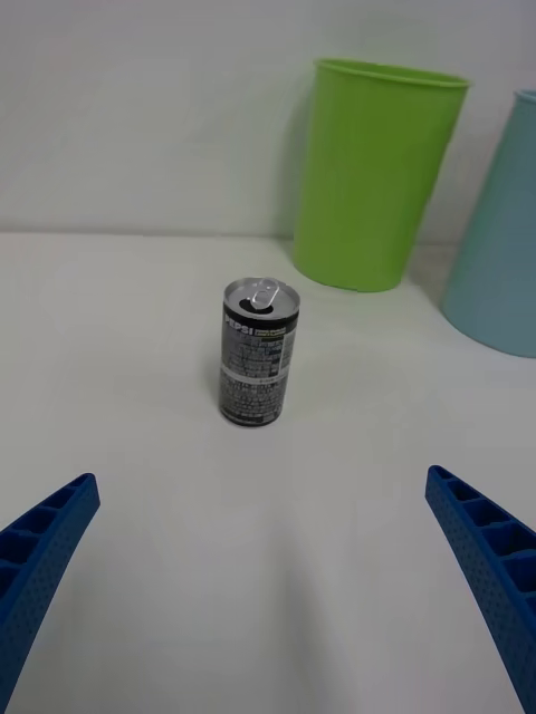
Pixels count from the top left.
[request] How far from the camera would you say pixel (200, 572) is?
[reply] Around 0.239 m
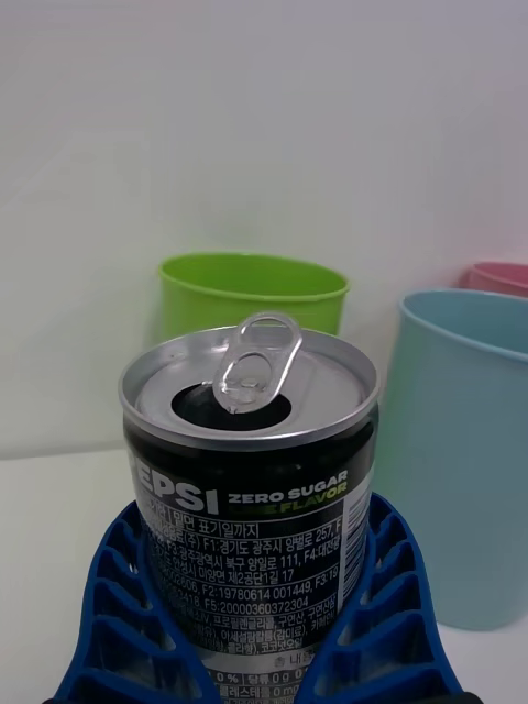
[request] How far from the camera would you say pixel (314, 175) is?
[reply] Around 0.436 m
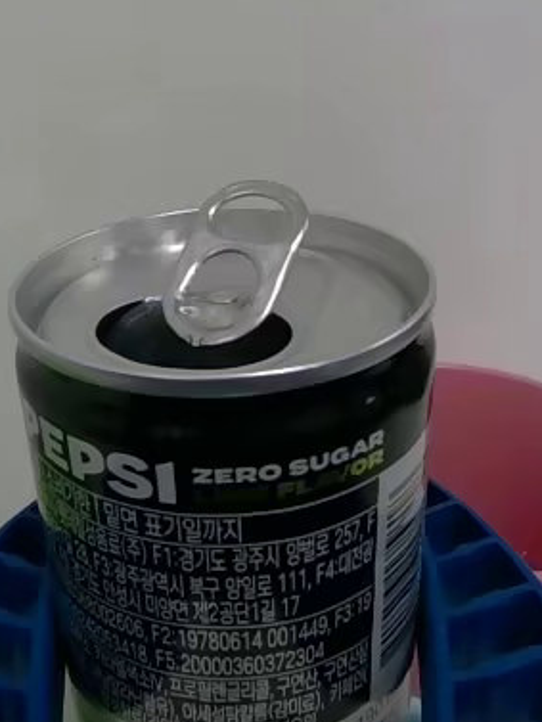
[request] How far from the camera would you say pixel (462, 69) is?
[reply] Around 0.358 m
